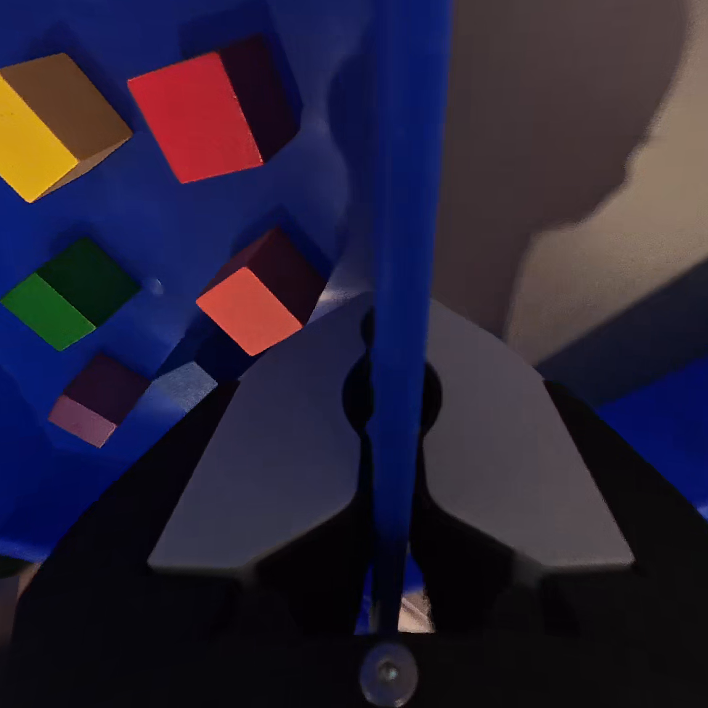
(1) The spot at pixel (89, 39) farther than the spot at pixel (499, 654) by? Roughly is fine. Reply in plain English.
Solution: Relative to the spot at pixel (499, 654), the spot at pixel (89, 39) is further back by 8 cm.
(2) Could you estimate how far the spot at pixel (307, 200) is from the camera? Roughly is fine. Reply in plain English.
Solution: The estimated depth of the spot at pixel (307, 200) from the camera is 15 cm.
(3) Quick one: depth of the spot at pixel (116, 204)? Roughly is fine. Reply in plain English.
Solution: Looking through the camera, the spot at pixel (116, 204) is about 17 cm away.
